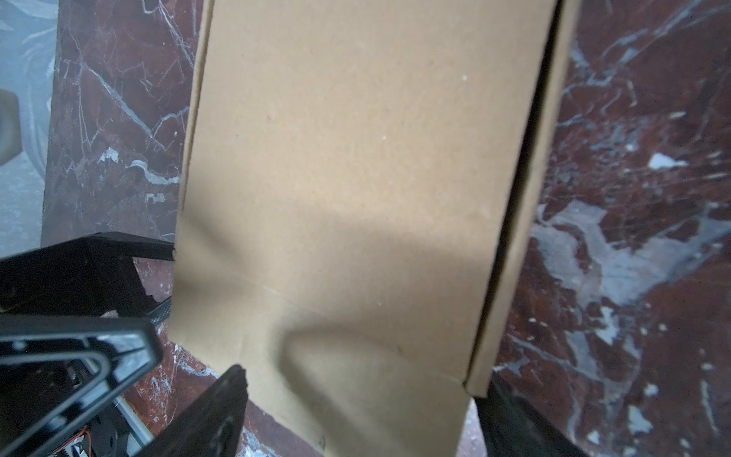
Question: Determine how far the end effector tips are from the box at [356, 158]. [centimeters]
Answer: about 7.3 centimeters

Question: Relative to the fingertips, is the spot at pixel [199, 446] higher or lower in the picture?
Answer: lower

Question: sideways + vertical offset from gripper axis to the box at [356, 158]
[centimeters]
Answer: right 0.1 centimeters; up 6.9 centimeters

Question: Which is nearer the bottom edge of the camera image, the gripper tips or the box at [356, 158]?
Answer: the gripper tips

